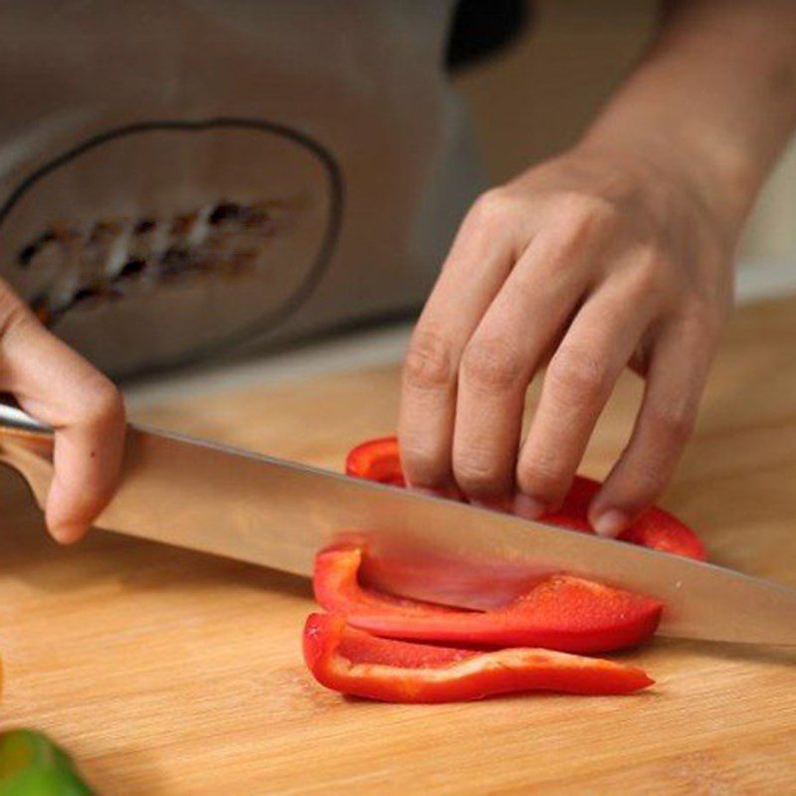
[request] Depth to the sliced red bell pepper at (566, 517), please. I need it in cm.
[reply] 69.5 cm.
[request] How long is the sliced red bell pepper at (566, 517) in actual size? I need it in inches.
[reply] 3.9 in.
